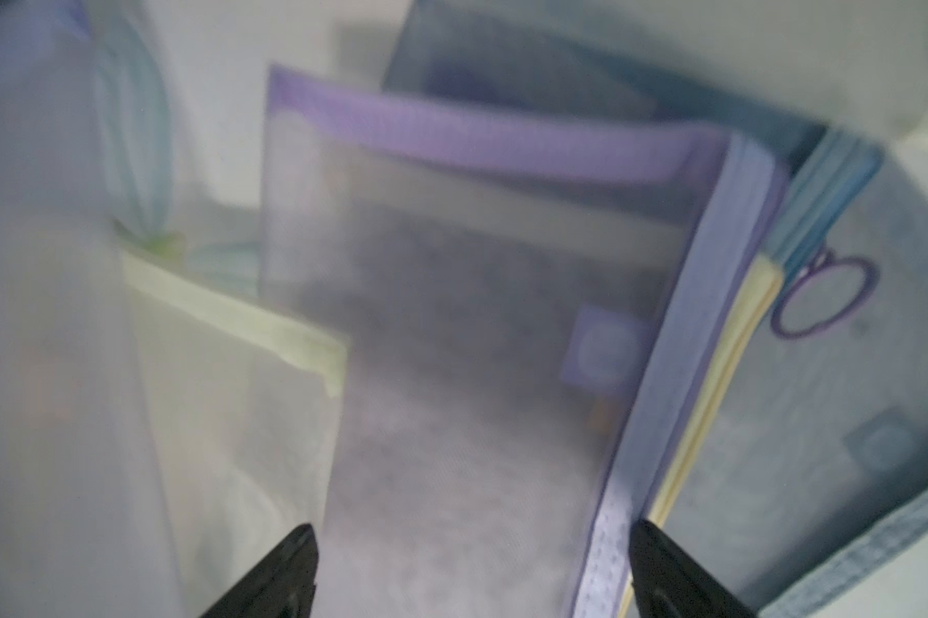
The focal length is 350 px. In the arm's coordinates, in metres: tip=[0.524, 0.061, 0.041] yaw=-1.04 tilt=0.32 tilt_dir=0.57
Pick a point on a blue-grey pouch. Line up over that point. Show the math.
Blue-grey pouch: pixel (872, 374)
Going straight down, the gripper lands at: (474, 471)
Offset right in the image ≈ 0.127 m
Offset up in the image ≈ 0.033 m
Image right, in the arm's axes = (cos(yaw), sin(yaw)) = (cos(-1.04), sin(-1.04)) = (0.506, -0.862)
Image up, in the arm's axes = (-sin(yaw), cos(yaw)) = (0.862, 0.506)
Move = offset right × image right + offset up × image up = 0.127 × (0.506, -0.862) + 0.033 × (0.862, 0.506) = (0.093, -0.093) m
New position = tip + move = (0.524, 0.061) + (0.093, -0.093) = (0.617, -0.032) m
Distance to move = √(0.093² + (-0.093)²) = 0.132 m
Lined up before the move (within 0.02 m)? 0.132 ≥ 0.02, so no
